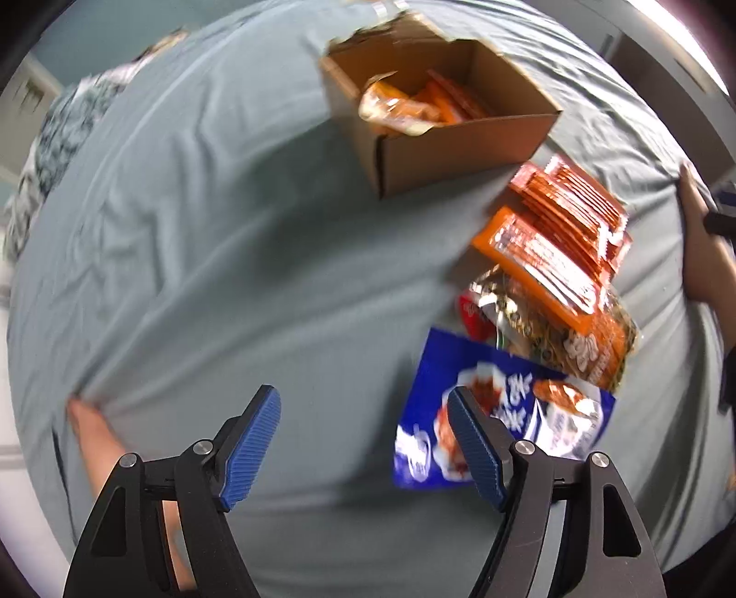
**So how far away from us is pixel (x=413, y=209) in this picture?**
Roughly 0.231 meters.

**Find the distance between pixel (x=264, y=269) and the camera.**
Roughly 0.229 meters from the viewpoint.

**How far does pixel (x=166, y=300) lie from the point of view of this shot?**
Close to 0.232 meters.

**distance from camera to pixel (x=227, y=347)?**
Looks like 0.220 meters.

**Check whether the distance from the camera to pixel (x=164, y=298) is below 0.1 meters.**
No.

